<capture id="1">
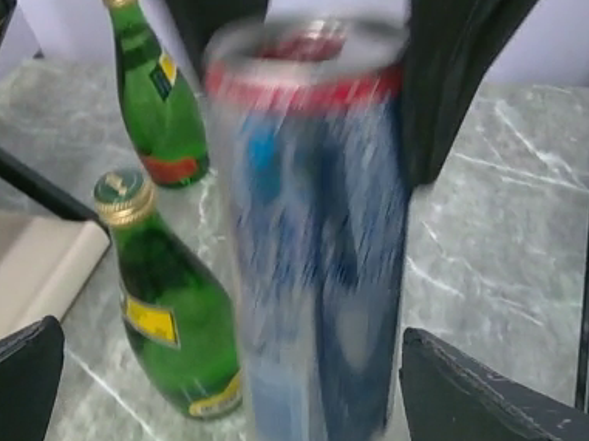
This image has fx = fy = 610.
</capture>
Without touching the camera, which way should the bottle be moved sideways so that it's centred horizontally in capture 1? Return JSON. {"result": "right"}
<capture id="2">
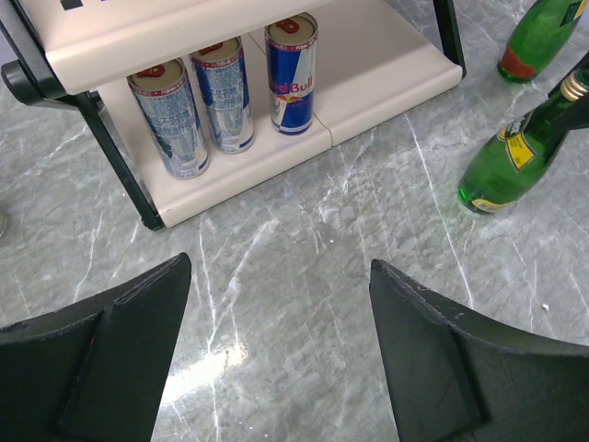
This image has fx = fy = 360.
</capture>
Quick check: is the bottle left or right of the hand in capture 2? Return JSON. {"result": "right"}
